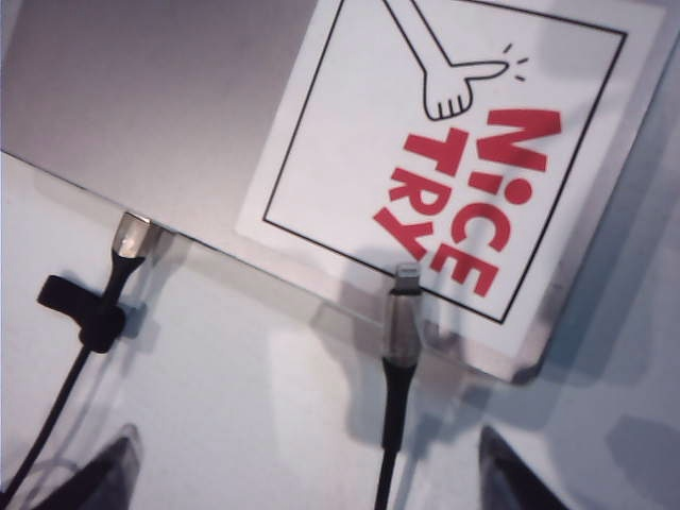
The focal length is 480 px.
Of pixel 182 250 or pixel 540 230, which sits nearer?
pixel 540 230

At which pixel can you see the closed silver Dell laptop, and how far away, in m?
(149,105), 0.167 m

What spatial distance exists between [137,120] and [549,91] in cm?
13.2

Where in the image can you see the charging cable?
[395,360]

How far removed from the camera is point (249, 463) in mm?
166

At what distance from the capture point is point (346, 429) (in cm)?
15.4

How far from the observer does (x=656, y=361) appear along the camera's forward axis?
0.408 ft

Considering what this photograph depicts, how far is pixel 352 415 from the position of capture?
15.3 cm

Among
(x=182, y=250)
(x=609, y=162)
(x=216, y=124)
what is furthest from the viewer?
(x=182, y=250)

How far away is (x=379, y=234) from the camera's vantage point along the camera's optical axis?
134 mm

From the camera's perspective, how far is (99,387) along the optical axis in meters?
0.193

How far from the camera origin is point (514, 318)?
12.1cm

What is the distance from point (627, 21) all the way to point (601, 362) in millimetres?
86

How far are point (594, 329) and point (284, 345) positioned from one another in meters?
0.095

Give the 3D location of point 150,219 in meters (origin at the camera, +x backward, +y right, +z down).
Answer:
(-0.165, -0.068, -0.013)

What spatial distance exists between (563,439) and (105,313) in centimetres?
15.8

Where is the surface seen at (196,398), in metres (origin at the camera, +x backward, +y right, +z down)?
(-0.176, -0.055, 0.052)

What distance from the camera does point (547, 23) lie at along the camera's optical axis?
0.401ft

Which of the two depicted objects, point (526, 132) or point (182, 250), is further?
point (182, 250)

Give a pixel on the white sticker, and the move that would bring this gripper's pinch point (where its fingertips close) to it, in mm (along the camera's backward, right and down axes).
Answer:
(458, 148), offset (-33, 38, -67)

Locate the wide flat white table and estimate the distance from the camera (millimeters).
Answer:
[255,425], 166 millimeters

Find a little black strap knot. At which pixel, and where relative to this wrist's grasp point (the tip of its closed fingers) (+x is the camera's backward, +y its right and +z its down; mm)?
[89,308], offset (-97, -93, -17)
